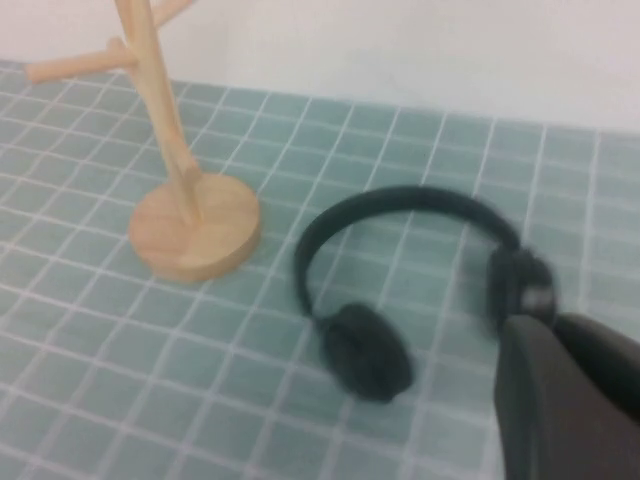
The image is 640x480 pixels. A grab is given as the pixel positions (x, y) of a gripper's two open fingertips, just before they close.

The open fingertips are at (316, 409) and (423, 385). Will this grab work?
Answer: No

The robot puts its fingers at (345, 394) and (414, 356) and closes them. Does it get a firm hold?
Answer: Yes

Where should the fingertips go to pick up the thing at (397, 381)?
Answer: [[313, 325], [416, 394]]

